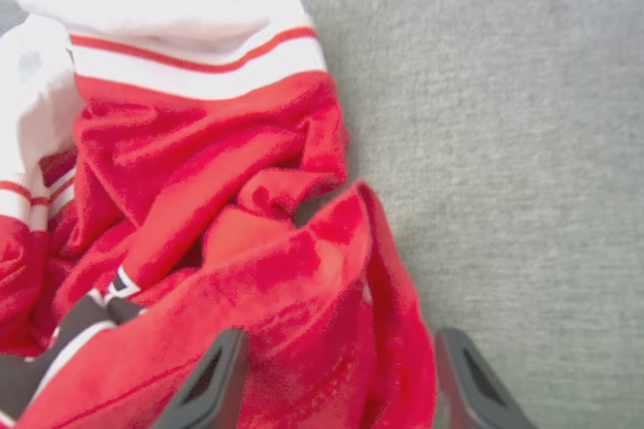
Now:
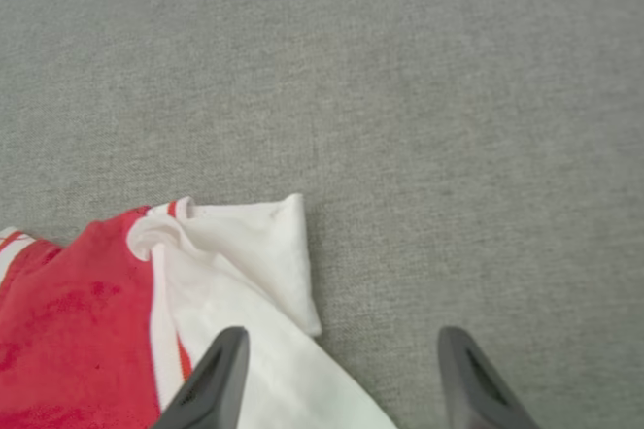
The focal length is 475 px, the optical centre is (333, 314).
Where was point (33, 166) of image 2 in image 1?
out of view
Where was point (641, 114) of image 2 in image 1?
out of view
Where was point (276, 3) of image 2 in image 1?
out of view
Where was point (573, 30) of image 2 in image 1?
out of view
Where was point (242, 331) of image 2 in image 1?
on the gripper
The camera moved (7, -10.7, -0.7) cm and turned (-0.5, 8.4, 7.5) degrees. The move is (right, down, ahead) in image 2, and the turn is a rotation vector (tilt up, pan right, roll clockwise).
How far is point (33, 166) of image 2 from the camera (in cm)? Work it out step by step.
Same point in image 1: out of view, so can't triangulate
Depth by eye ~ 21.1 cm
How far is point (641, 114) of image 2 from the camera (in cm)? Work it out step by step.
Same point in image 1: out of view, so can't triangulate
Depth by eye ~ 16.2 cm
